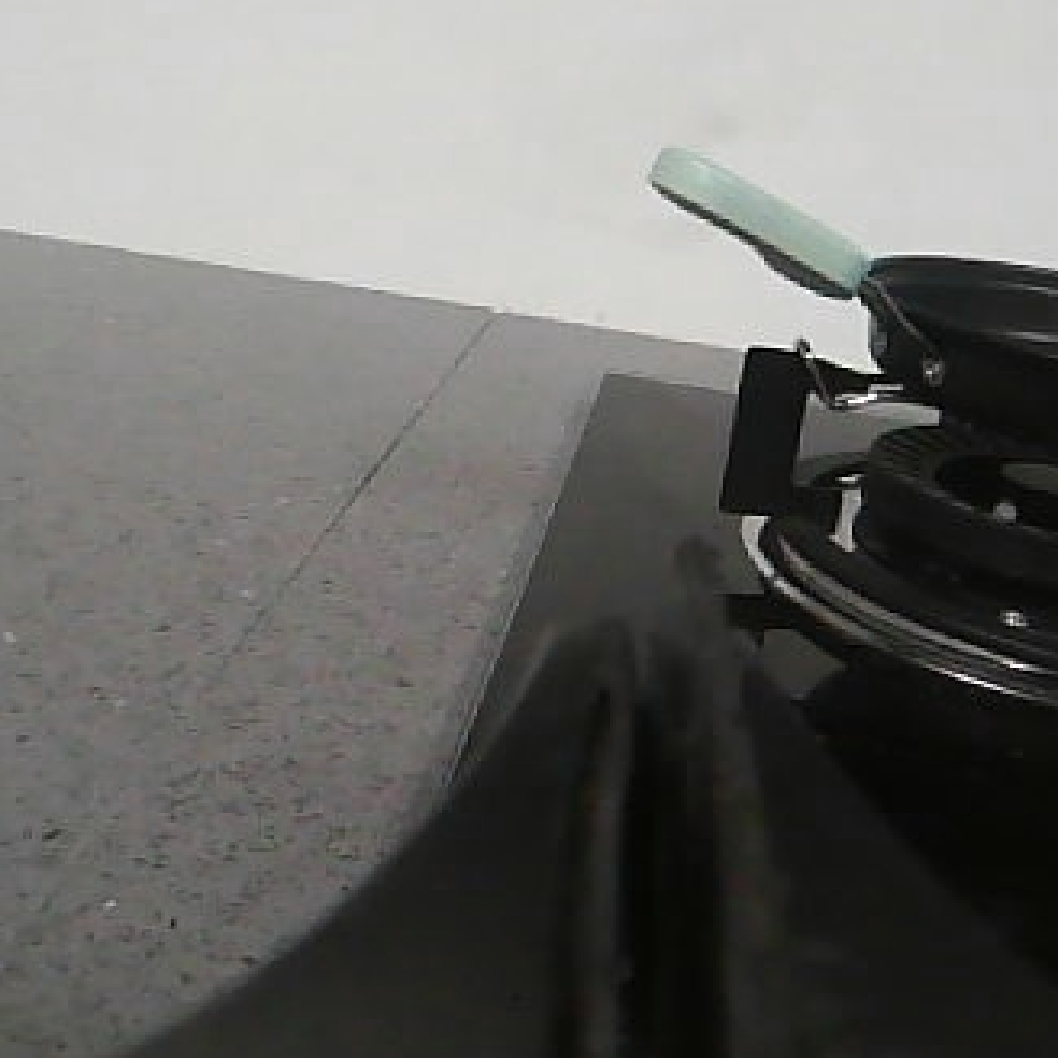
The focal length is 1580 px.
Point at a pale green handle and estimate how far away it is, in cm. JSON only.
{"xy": [795, 243], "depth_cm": 39.9}
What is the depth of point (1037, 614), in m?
0.423
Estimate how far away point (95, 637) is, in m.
0.374
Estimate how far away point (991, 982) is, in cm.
7.1
